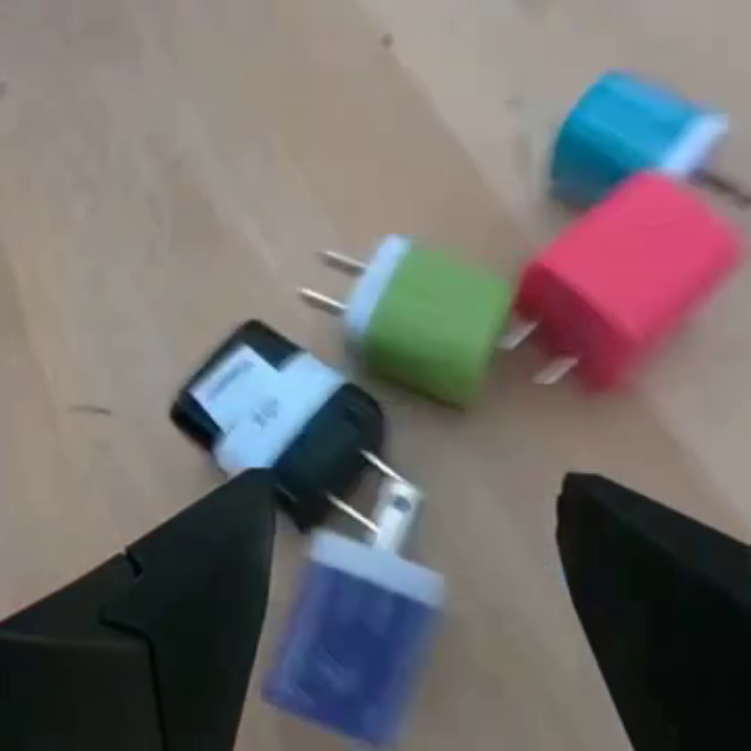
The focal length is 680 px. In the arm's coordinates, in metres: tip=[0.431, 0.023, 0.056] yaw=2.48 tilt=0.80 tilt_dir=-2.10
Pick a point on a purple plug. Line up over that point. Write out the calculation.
Purple plug: pixel (345, 624)
Going straight down, the gripper lands at: (423, 549)
Error right in the picture: about -0.015 m
Error up in the picture: about -0.017 m
Picture right, in the arm's axes = (cos(yaw), sin(yaw)) = (cos(2.48), sin(2.48)) = (-0.789, 0.614)
Picture up, in the arm's axes = (-sin(yaw), cos(yaw)) = (-0.614, -0.789)
Move = error right * picture right + error up * picture up = -0.015 * (-0.789, 0.614) + (-0.017) * (-0.614, -0.789) = (0.022, 0.004) m
Target = tip + move = (0.431, 0.023) + (0.022, 0.004) = (0.453, 0.027) m
Length of the move = sqrt(0.022^2 + 0.004^2) = 0.022 m
Lined up already (within 0.02 m)? 0.022 >= 0.02, so no
